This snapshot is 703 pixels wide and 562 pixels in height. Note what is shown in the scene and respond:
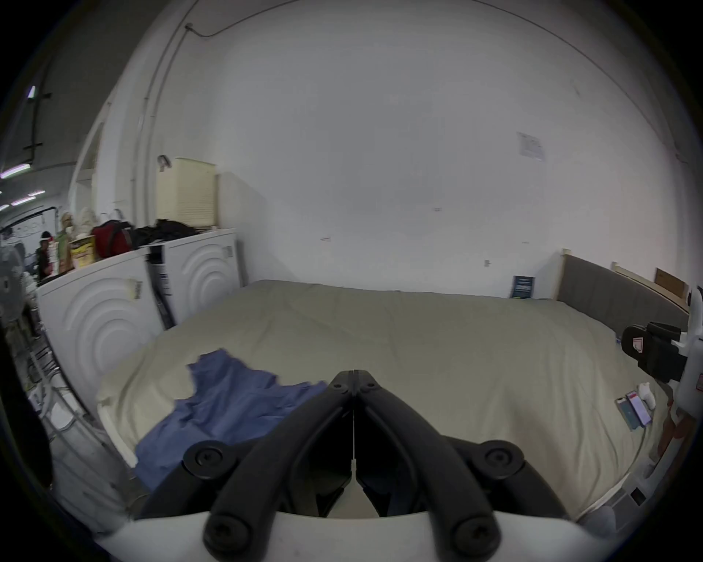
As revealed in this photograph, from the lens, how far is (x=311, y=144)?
3.590 feet

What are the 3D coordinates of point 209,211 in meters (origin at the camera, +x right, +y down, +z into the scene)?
(-0.927, -0.461, 1.105)

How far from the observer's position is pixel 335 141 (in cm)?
106.0

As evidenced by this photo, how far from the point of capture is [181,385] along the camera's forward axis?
38.7 centimetres

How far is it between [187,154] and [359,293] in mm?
2033

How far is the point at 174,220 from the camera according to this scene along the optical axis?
2.782 ft

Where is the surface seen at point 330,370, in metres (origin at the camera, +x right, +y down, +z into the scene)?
(-0.056, 0.234, 0.517)

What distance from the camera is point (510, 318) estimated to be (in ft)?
2.486

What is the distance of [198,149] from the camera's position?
1266 millimetres

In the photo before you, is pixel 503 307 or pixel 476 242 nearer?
pixel 503 307

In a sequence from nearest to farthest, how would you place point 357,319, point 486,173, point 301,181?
point 357,319, point 486,173, point 301,181

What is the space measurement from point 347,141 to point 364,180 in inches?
10.64

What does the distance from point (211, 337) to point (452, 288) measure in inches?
48.41

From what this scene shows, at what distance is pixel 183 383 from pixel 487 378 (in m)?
0.820

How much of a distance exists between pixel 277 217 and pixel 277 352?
992mm

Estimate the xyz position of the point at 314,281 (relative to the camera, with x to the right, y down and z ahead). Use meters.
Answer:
(-0.243, -0.002, 1.349)

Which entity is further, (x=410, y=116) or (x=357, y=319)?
(x=410, y=116)

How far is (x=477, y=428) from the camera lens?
31.2cm

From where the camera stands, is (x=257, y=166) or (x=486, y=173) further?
(x=257, y=166)

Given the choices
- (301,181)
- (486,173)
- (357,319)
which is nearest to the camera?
(357,319)

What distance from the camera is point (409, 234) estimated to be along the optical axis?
1.126 m

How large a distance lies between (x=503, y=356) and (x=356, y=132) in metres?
1.306

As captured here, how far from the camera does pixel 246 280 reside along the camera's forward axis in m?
1.262
